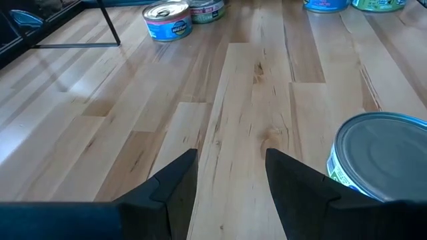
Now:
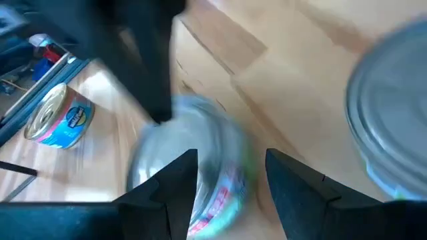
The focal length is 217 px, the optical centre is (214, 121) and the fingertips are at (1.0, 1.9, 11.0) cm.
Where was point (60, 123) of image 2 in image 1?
[169, 23]
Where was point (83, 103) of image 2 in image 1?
[189, 23]
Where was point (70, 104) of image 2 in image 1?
[183, 17]
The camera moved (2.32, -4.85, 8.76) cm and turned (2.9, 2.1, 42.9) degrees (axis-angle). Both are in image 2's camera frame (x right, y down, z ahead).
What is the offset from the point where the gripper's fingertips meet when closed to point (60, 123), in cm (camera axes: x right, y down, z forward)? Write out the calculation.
In image 1: (169, 23)
Lens distortion: small
With the camera's turn undone = (169, 23) rotated by (-2.9, -2.1, -42.9) degrees = (111, 93)
Shift in x = 111 - 60 = 51 px
Pixels from centre = 111 - 214 = -103 px
Depth = (focal length * move right - pixels from centre * move ahead) / shift = (217 * 2.32 - (-103) * 8.76) / 51 = (503.44 - (-902.28)) / 51 = 1405.72 / 51 = 27.6 cm
Right of the camera ≈ -20.0 cm
Down from the camera ≈ 0.1 cm
Offset = (right, down, depth) - fingertips = (-20.0, 0.1, 27.6) - (1.0, 1.9, 11.0) = (-21.0, -1.8, 16.6) cm
Would the fingertips close on that exact spot? no
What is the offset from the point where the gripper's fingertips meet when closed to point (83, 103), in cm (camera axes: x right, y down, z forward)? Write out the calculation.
In image 1: (189, 23)
Lens distortion: small
With the camera's turn undone = (189, 23) rotated by (-2.9, -2.1, -42.9) degrees = (126, 79)
Shift in x = 126 - 83 = 43 px
Pixels from centre = 126 - 214 = -88 px
Depth = (focal length * move right - pixels from centre * move ahead) / shift = (217 * 2.32 - (-88) * 8.76) / 43 = (503.44 - (-770.88)) / 43 = 1274.32 / 43 = 29.6 cm
Right of the camera ≈ -18.1 cm
Down from the camera ≈ -2.5 cm
Offset = (right, down, depth) - fingertips = (-18.1, -2.5, 29.6) - (1.0, 1.9, 11.0) = (-19.1, -4.4, 18.6) cm
Would the fingertips close on that exact spot? no
